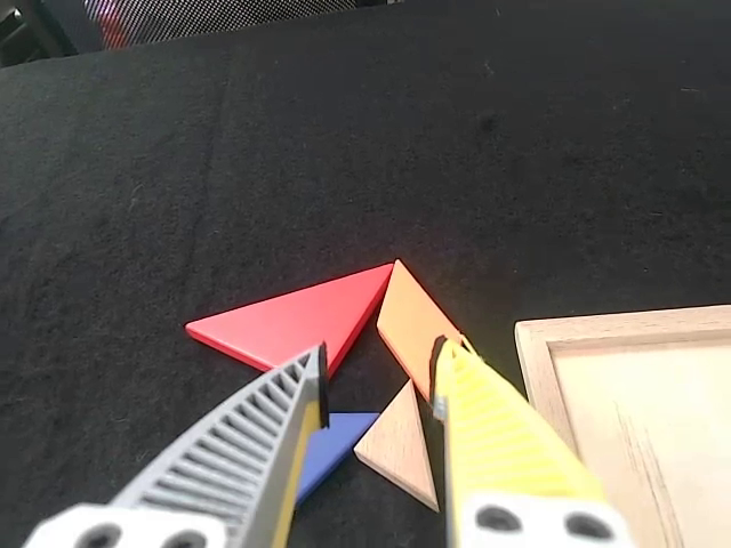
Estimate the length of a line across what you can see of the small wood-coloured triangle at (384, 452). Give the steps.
Physical span ≈ 2.4 cm
Opposite edges: (358, 458), (425, 445)
Span in the image = √((425 - 358)² + (458 - 445)²) = 68 px
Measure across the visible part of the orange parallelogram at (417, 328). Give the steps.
Physical span ≈ 2.6 cm
Opposite edges: (391, 351), (440, 309)
Span in the image = √((440 - 391)² + (351 - 309)²) = 65 px
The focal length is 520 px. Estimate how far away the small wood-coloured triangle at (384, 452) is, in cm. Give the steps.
Distance from the camera = focal length × physical span / span in the image = 520 × 2.4 / 68 = 18.4 cm
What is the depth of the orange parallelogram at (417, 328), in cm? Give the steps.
Distance from the camera = focal length × physical span / span in the image = 520 × 2.6 / 65 = 20.8 cm
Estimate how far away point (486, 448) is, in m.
0.096
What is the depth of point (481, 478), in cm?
9.0
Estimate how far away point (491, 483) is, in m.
0.088
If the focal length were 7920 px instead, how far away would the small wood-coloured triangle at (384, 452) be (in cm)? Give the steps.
Distance from the camera = focal length × physical span / span in the image = 7920 × 2.4 / 68 = 279.5 cm
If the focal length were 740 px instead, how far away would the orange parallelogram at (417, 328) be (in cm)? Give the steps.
Distance from the camera = focal length × physical span / span in the image = 740 × 2.6 / 65 = 29.6 cm
